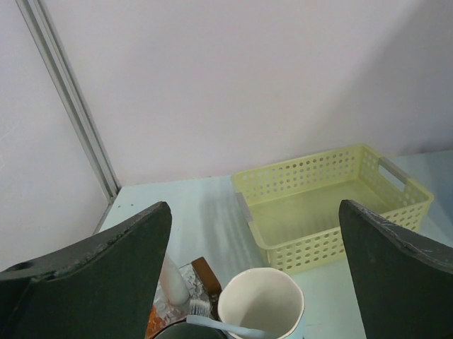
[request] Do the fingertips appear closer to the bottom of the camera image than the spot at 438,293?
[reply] no
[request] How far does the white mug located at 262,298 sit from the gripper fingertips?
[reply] 21.8 centimetres
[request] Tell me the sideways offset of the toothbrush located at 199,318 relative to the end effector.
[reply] 4.3 centimetres left
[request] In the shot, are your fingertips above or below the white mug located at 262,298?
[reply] above
